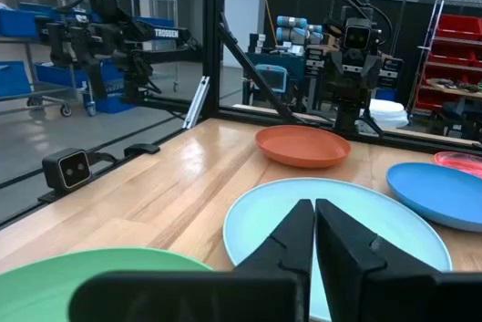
**How far sideways must you move the gripper to be aligned with the green plate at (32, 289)? Answer in millimetres. Answer in JSON. Use signs: + is left.**
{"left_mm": 211}

**Up or down, in the image from the gripper's camera, to point the fingers at the green plate? Answer in JSON.**
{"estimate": "down"}

**Project the fingertip-to-green plate vector onto the approach axis: how long is it? Answer in millimetres. Answer in JSON.**
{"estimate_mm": 84}

